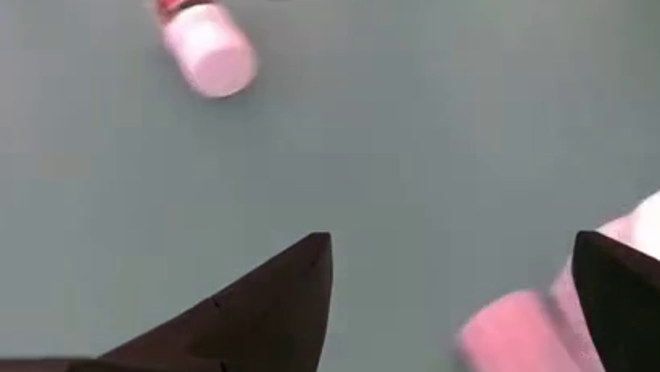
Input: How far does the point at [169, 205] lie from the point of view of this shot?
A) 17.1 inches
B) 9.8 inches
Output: B)
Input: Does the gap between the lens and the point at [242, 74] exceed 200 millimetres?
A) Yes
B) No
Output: A)
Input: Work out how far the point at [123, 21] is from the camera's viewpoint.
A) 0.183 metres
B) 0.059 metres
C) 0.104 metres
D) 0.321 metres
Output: D)
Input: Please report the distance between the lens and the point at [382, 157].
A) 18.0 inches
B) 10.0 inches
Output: B)
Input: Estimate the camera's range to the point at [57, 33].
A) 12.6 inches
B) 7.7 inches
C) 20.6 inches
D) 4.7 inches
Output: A)
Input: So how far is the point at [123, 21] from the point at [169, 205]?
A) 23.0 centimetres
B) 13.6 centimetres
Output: B)
